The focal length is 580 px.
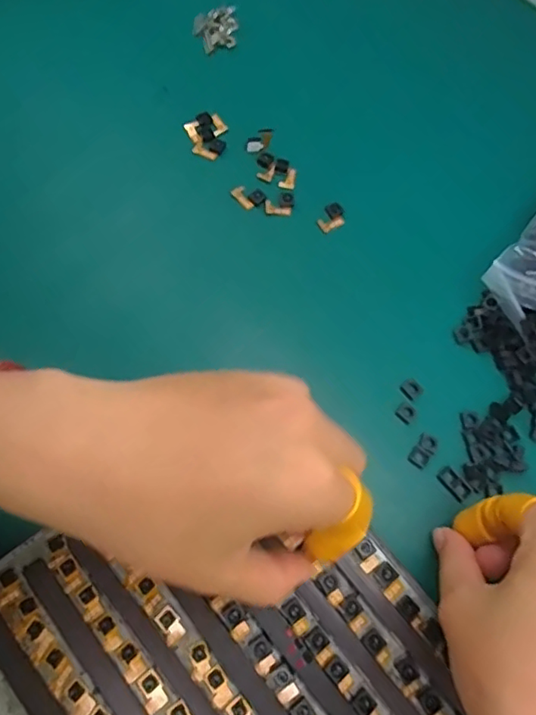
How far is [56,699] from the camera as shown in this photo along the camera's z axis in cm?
25.5

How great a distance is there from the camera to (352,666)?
27.4cm

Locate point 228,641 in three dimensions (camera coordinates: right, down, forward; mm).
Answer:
(-19, 127, 271)

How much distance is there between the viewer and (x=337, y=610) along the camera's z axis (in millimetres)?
281

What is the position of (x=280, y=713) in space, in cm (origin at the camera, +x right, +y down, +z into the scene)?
(0.4, 15.3, 26.4)

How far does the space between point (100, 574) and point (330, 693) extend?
0.12m

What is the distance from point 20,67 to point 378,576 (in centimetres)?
44.6

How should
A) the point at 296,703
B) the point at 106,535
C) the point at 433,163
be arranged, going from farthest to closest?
the point at 433,163
the point at 296,703
the point at 106,535

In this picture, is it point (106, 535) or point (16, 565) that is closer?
point (106, 535)

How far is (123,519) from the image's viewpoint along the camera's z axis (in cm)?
18.4

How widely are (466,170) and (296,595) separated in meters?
0.28

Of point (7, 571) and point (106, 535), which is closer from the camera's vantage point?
point (106, 535)

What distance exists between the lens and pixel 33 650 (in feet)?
0.85

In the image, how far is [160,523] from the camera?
18.7 cm

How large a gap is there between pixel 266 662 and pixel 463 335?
7.78 inches

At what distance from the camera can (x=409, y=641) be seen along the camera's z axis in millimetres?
280

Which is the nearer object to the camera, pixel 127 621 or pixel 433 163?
pixel 127 621

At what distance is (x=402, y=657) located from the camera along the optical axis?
277 mm

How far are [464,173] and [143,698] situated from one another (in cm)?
34.9

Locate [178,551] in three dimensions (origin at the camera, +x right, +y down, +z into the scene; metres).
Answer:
(-0.030, 0.062, 0.192)

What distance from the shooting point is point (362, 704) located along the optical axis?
0.880 ft

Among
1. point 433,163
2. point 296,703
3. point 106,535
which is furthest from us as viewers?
point 433,163

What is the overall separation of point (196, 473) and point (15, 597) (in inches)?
5.60
